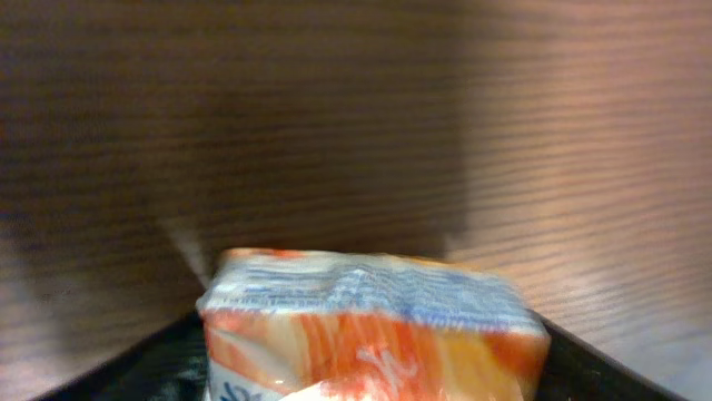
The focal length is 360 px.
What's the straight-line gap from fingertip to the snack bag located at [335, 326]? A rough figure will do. 1 in, roughly.
